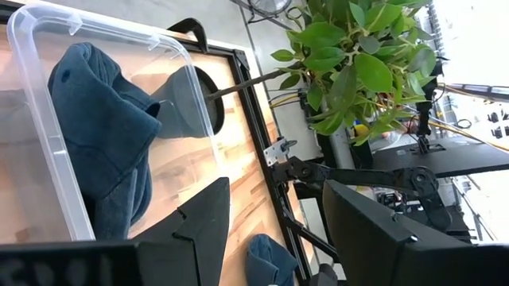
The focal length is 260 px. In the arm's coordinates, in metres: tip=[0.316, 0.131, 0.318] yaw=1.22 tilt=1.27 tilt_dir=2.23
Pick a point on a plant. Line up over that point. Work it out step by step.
Plant: pixel (364, 66)
Going straight down, the gripper lands: left of the picture
Gap right in the picture ~ 0.096 m
Gap up in the picture ~ 0.151 m
Picture right, in the arm's axes = (cos(yaw), sin(yaw)) = (cos(1.22), sin(1.22)) = (0.344, 0.939)
Picture up, in the arm's axes = (-sin(yaw), cos(yaw)) = (-0.939, 0.344)
Move = gap right * picture right + gap up * picture up = 0.096 * (0.344, 0.939) + 0.151 * (-0.939, 0.344) = (-0.109, 0.142) m
Goal = tip + move = (0.316, 0.131) + (-0.109, 0.142) = (0.207, 0.273) m
Distance to move = sqrt((-0.109)**2 + 0.142**2) = 0.179 m
Already lined up (within 0.02 m)? 0.179 >= 0.02, so no
